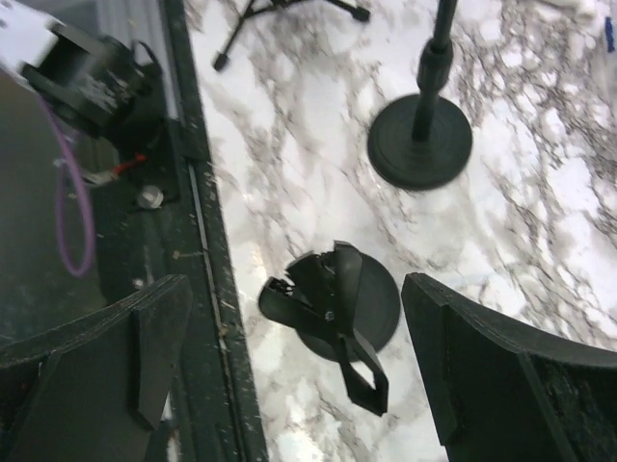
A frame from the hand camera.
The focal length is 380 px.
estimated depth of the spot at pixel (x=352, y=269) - 16 cm
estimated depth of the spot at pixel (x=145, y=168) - 45 cm
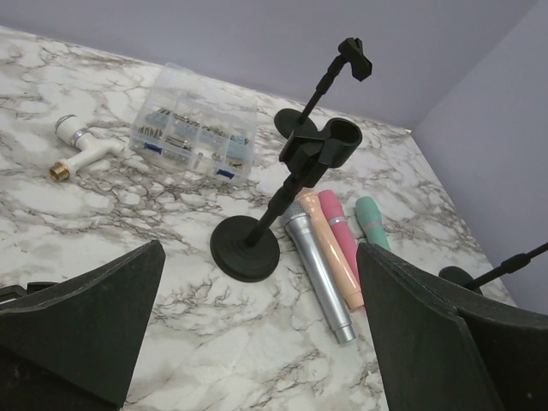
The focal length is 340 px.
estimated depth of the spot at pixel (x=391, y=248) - 68 cm
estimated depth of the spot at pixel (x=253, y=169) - 63 cm
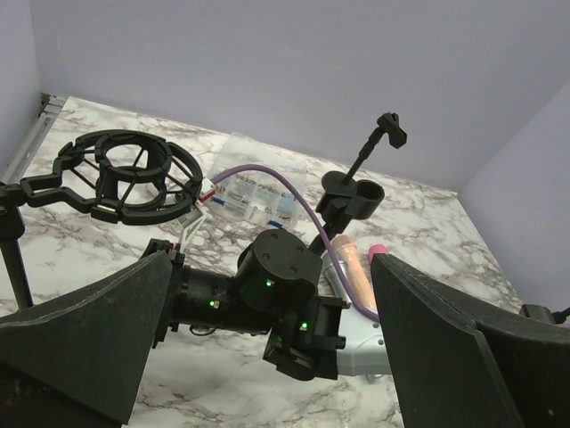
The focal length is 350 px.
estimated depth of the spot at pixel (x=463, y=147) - 102 cm
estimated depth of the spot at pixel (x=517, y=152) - 99 cm
